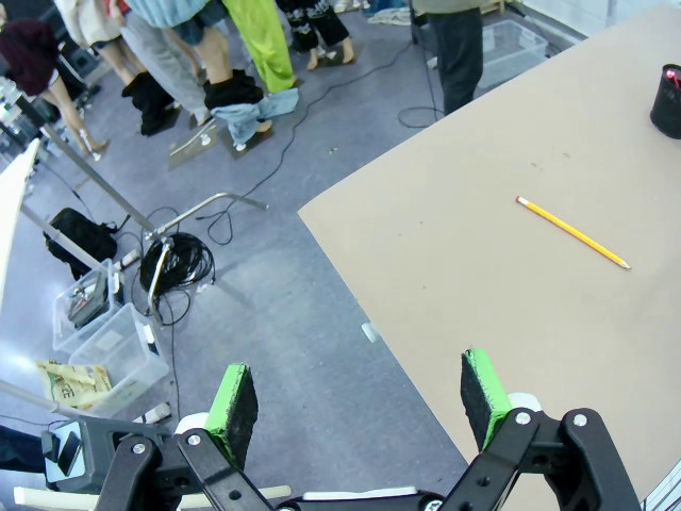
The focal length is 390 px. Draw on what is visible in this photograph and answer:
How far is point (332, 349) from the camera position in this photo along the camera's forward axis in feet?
4.681

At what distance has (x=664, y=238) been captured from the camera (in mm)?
382

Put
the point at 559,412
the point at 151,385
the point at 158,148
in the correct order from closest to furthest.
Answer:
the point at 559,412 < the point at 151,385 < the point at 158,148

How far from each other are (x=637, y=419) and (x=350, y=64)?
8.245ft

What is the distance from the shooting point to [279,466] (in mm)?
1250

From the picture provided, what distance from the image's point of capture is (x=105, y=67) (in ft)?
13.038

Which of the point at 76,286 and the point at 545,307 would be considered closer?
the point at 545,307

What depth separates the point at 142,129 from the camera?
8.799 ft

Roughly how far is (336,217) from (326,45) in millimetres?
2259

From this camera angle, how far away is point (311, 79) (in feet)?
7.733

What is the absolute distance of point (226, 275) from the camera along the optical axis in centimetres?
176.3

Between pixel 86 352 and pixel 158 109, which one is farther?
pixel 158 109

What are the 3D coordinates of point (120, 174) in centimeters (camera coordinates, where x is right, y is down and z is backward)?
(-167.8, -66.6, -257.9)

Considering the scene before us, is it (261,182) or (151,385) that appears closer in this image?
(151,385)

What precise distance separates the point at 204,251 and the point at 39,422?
1.589 m

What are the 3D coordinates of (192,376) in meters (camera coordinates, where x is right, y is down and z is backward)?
(-0.644, 0.501, -1.547)

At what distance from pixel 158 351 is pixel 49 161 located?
347.6 centimetres

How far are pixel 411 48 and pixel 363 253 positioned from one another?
2260 millimetres

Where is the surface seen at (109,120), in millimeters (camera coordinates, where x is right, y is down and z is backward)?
(-2325, -1411, -3228)

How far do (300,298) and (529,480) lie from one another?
1313 mm

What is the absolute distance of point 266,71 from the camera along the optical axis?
2.167 m

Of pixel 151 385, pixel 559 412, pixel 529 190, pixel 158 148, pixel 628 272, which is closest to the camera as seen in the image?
pixel 559 412

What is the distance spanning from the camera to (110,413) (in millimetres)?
1528
